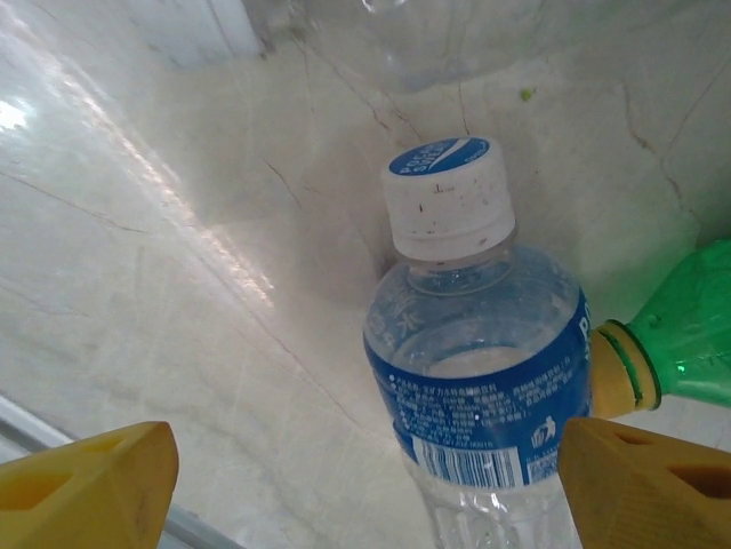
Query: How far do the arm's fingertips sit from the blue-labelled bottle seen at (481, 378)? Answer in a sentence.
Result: The Euclidean distance from the gripper fingertips to the blue-labelled bottle seen at (481, 378) is 0.031 metres.
